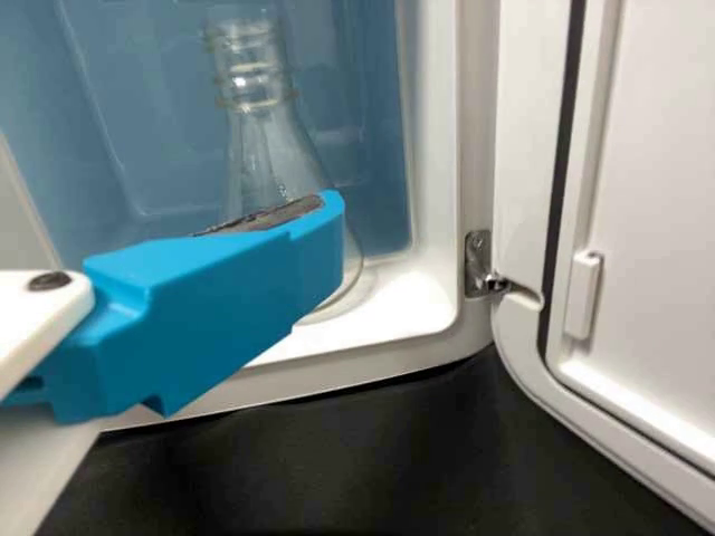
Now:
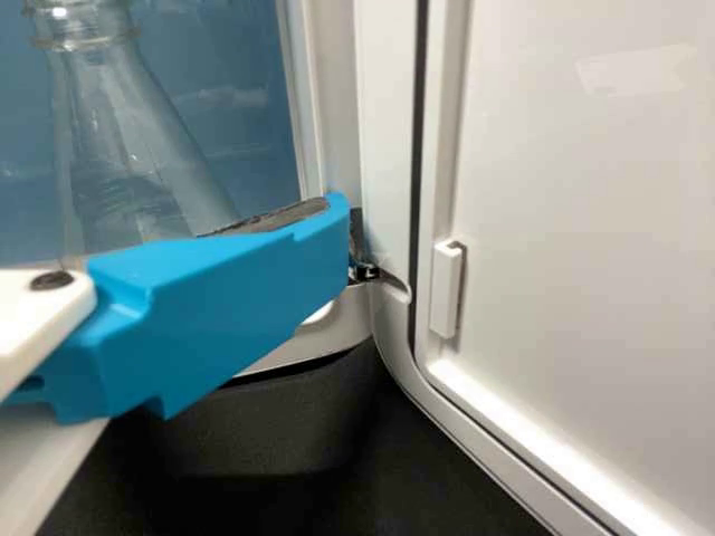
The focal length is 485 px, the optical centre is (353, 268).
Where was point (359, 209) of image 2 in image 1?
[487, 230]
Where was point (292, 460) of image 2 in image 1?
[434, 453]
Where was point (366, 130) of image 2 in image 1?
[503, 162]
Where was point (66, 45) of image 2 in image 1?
[244, 107]
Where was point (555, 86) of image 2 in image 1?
[697, 121]
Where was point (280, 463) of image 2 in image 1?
[425, 456]
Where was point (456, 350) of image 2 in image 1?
[587, 351]
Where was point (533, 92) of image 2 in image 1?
[675, 126]
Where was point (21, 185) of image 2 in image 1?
[151, 224]
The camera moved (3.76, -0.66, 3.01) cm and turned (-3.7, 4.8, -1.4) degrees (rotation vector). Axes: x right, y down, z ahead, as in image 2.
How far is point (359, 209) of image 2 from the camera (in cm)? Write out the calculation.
Match in image 1: (487, 230)
Lens distortion: small
With the camera's turn undone = (487, 230) rotated by (3.7, -4.8, 1.4) degrees = (446, 202)
Shift in x = 446 − 359 = 87 px
Pixels from centre = 446 − 353 = 93 px
Depth = (focal length × move right − pixels from centre × move ahead) / shift = (485 × 3.76 − 93 × 3.01) / 87 = (1823.6 − 279.93) / 87 = 1543.67 / 87 = 17.7 cm
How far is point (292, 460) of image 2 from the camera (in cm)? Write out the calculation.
Match in image 1: (434, 453)
Lens distortion: small
With the camera's turn undone = (434, 453) rotated by (3.7, -4.8, 1.4) degrees = (387, 418)
Shift in x = 387 − 292 = 95 px
Pixels from centre = 387 − 353 = 34 px
Depth = (focal length × move right − pixels from centre × move ahead) / shift = (485 × 3.76 − 34 × 3.01) / 95 = (1823.6 − 102.34) / 95 = 1721.26 / 95 = 18.1 cm
